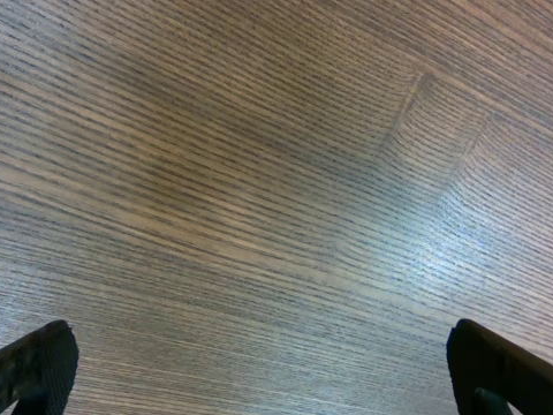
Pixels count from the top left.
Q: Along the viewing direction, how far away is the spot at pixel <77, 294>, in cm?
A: 13.5 centimeters.
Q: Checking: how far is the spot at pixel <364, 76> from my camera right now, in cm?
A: 14.2 centimeters.
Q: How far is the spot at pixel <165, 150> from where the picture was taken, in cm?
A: 13.0 centimeters.
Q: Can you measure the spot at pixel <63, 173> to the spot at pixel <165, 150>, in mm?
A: 35 millimeters.
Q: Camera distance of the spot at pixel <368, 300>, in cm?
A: 16.9 centimeters.
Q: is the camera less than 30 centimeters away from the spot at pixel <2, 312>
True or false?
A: True.
